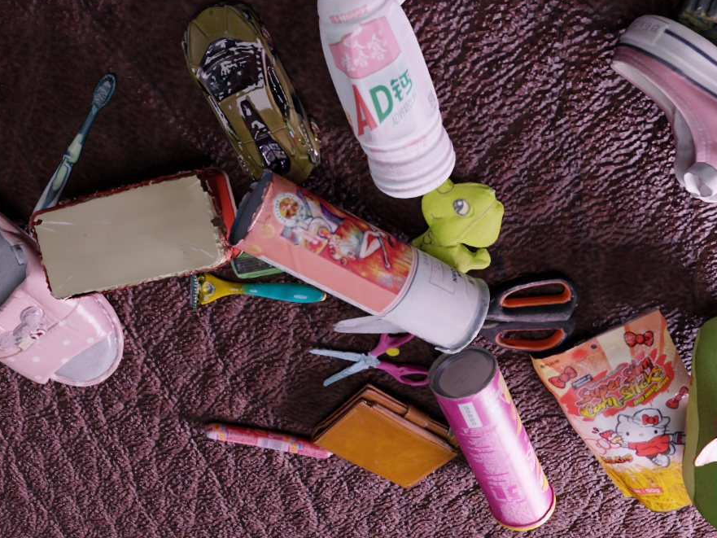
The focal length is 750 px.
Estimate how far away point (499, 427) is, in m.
0.730
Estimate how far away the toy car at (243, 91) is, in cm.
59.5
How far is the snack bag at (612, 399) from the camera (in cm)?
73.8
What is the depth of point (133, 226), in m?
0.601
